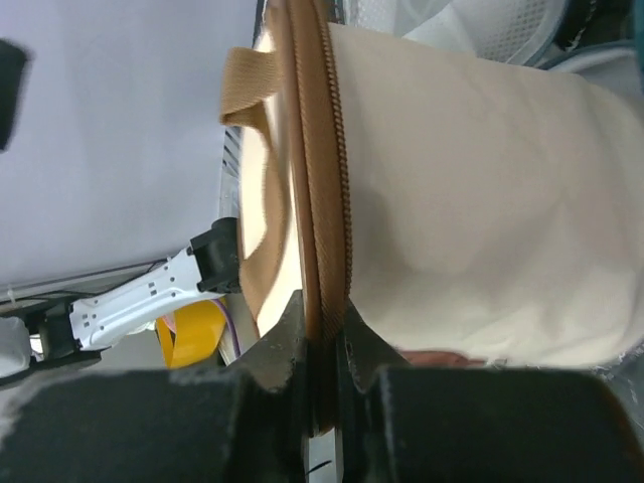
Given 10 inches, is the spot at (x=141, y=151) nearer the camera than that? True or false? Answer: false
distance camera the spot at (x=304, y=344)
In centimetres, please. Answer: about 9.3 centimetres
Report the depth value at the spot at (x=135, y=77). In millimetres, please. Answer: about 587 millimetres
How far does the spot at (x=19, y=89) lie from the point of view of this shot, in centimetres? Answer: about 20.4 centimetres
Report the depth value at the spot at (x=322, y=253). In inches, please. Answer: about 4.0 inches
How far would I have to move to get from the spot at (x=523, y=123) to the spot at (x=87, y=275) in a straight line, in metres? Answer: about 0.809 metres
